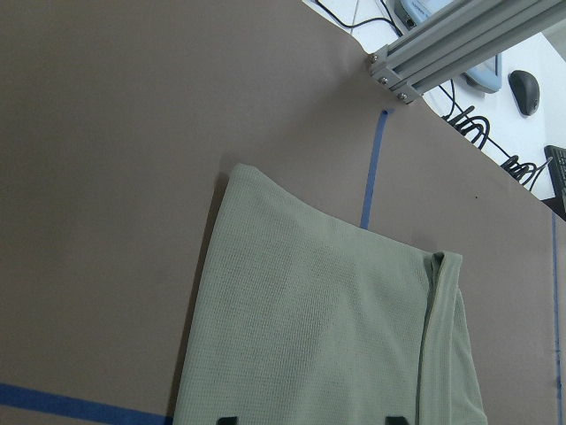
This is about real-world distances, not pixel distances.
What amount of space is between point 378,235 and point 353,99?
0.146 meters

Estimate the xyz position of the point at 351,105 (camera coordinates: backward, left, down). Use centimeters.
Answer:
(-43.3, -7.2, -11.5)

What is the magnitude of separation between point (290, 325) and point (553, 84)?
1149 millimetres

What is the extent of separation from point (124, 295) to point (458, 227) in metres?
0.397

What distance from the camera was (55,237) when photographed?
247 millimetres

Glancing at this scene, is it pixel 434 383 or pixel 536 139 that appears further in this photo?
pixel 536 139

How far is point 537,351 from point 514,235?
0.512 feet

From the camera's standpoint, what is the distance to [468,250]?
1.654 ft

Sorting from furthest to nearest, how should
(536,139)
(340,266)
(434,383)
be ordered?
(536,139) > (434,383) > (340,266)

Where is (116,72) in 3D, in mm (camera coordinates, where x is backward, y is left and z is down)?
(-293, 119, -102)

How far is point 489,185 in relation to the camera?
569 millimetres

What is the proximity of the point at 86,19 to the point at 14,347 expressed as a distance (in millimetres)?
219

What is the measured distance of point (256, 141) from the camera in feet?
1.150

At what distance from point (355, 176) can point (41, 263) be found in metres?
0.284

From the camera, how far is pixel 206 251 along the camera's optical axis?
302 mm

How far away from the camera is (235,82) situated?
13.83 inches

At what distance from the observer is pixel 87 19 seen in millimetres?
288

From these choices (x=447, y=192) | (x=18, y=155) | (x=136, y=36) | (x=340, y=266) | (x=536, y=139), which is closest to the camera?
(x=18, y=155)

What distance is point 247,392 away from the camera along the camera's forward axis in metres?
0.294

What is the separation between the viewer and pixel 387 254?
0.415 m

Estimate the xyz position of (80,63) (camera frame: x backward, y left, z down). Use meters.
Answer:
(-0.279, 0.138, -0.103)

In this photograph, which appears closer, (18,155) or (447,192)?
(18,155)

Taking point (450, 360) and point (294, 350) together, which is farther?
point (450, 360)
